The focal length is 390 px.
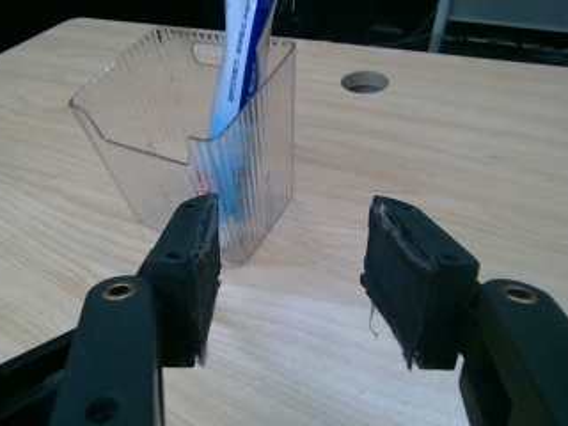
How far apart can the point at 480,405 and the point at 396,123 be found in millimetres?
321

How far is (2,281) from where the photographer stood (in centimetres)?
26.1

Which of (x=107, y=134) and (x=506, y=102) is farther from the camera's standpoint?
(x=506, y=102)

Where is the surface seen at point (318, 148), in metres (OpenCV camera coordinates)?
(0.030, -0.057, 0.340)

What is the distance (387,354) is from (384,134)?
20.3 centimetres

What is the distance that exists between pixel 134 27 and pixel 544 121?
1.839 ft

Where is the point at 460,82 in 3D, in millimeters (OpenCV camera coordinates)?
(178, -132, 399)

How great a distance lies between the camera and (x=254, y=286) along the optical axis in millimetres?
245

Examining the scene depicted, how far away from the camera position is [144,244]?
0.906 ft

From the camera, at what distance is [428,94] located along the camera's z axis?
0.387 m

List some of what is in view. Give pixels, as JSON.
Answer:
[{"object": "clear ribbed plastic holder", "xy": [189, 134]}]

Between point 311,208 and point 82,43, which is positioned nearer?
point 311,208

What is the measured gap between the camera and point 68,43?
56.6 centimetres

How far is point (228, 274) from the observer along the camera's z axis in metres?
0.253

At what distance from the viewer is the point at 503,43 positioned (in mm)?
1717

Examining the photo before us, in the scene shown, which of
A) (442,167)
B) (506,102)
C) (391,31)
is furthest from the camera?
(391,31)

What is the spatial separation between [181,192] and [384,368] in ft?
0.487

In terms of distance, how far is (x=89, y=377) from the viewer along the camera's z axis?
50mm
